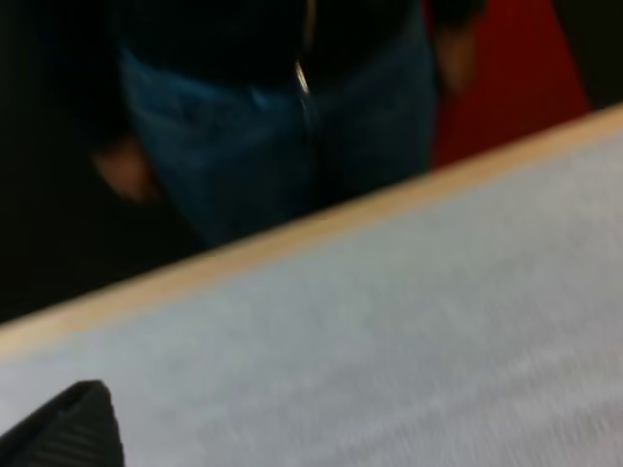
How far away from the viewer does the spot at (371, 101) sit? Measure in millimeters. Close to 780 millimeters.
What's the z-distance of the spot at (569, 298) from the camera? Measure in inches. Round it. Estimated at 17 inches.
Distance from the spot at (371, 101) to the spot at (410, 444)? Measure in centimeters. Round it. The distance is about 47 centimeters.
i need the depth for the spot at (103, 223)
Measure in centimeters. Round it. 116 centimeters, roughly.
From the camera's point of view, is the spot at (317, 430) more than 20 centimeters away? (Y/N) Y
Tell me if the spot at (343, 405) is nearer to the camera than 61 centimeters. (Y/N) Y
